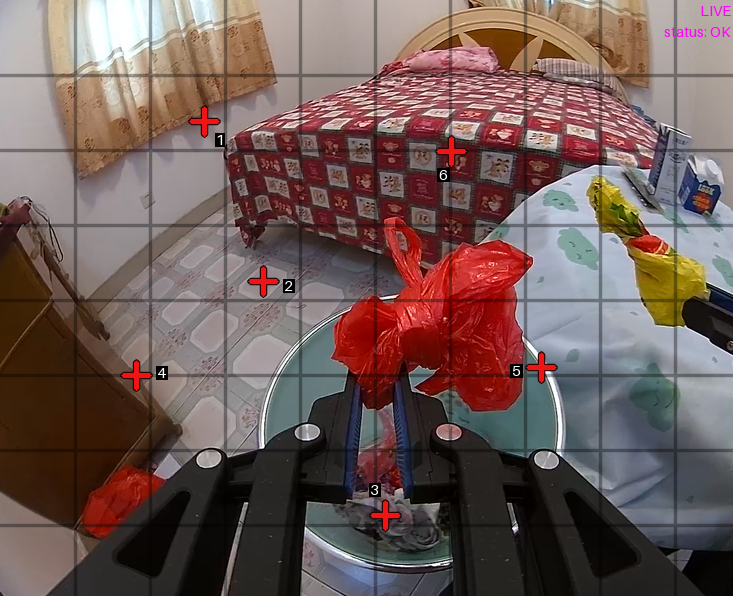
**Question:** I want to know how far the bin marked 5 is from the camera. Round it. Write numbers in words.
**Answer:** twenty-one centimetres

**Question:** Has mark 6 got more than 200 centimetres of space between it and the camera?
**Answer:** no

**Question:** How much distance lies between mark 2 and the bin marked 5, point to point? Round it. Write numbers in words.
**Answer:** one hundred twenty-six centimetres

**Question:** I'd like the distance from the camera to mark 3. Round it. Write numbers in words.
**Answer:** nineteen centimetres

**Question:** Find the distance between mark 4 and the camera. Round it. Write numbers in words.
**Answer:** ninety-four centimetres

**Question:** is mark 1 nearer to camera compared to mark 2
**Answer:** no

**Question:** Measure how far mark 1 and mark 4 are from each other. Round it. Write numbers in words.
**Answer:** one hundred sixty centimetres

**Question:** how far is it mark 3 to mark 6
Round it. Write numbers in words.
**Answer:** seventy-four centimetres

